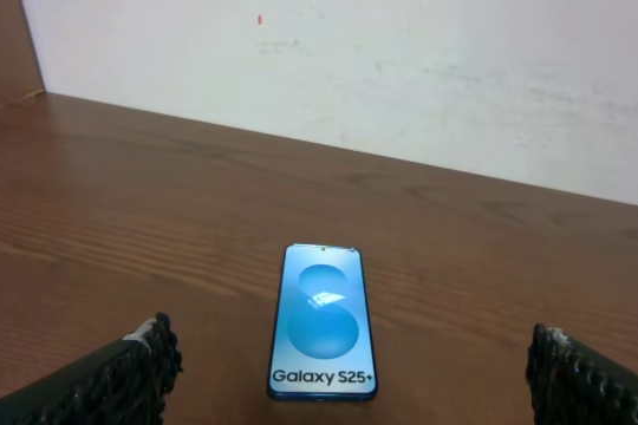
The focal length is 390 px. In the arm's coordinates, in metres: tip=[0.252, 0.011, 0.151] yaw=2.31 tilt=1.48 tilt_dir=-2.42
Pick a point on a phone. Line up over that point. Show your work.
Phone: pixel (323, 367)
Going straight down, the gripper lands: below the picture
Offset right in the picture ≈ 0.002 m
Offset up in the picture ≈ 0.109 m
Picture right, in the arm's axes = (cos(yaw), sin(yaw)) = (cos(2.31), sin(2.31)) = (-0.674, 0.739)
Picture up, in the arm's axes = (-sin(yaw), cos(yaw)) = (-0.739, -0.674)
Move = offset right * picture right + offset up * picture up = 0.002 * (-0.674, 0.739) + 0.109 * (-0.739, -0.674) = (-0.082, -0.072) m
Target = tip + move = (0.252, 0.011) + (-0.082, -0.072) = (0.170, -0.061) m
Length of the move = sqrt((-0.082)^2 + (-0.072)^2) = 0.109 m
Lined up already (within 0.02 m)? 0.109 >= 0.02, so no
